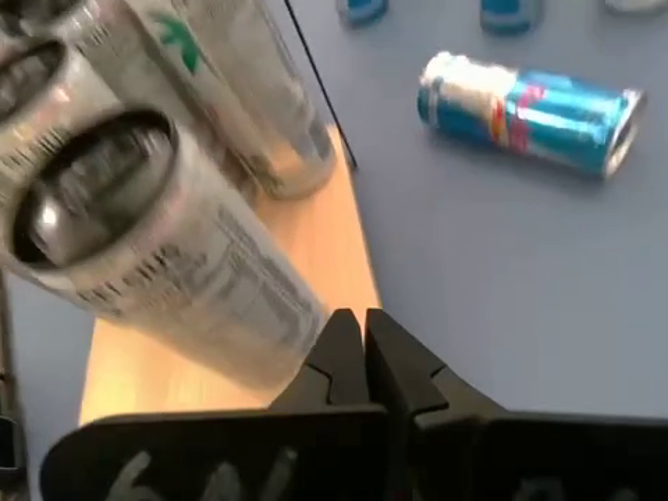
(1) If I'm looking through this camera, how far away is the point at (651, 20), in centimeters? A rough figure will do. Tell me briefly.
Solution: 33 cm from the camera.
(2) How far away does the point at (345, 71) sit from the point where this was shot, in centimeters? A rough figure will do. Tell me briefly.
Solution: 43 cm, roughly.
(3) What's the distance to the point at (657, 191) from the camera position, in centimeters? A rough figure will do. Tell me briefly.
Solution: Somewhere near 26 cm.
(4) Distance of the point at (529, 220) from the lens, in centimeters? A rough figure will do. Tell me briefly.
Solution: Estimated at 28 cm.
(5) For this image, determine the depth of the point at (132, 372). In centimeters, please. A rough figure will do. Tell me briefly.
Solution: 27 cm or so.
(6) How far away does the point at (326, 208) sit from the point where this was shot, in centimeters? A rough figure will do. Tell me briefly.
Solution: Looks like 29 cm.
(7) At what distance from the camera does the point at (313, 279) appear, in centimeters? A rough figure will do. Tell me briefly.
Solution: Roughly 27 cm.
